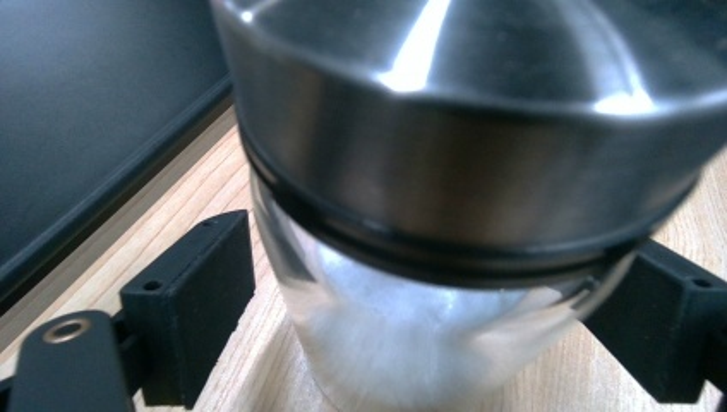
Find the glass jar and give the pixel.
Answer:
(429,342)

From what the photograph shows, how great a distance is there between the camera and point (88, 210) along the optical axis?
189mm

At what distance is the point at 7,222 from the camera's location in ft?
0.604

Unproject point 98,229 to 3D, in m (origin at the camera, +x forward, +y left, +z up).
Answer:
(0.185, 0.133, -0.011)

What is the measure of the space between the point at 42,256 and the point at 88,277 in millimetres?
28

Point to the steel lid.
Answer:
[463,146]

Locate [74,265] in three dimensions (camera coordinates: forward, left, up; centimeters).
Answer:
(17.1, 13.4, -2.7)

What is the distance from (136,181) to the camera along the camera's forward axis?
0.674 ft

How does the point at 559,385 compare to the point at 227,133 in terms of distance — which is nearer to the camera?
the point at 559,385

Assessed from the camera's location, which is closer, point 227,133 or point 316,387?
point 316,387

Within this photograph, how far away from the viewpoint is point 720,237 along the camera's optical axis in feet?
0.620

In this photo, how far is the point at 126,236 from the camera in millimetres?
182

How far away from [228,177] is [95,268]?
76 millimetres

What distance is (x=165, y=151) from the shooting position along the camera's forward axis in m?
0.219

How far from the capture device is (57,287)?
16.4 centimetres

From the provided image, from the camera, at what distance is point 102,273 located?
0.168 meters
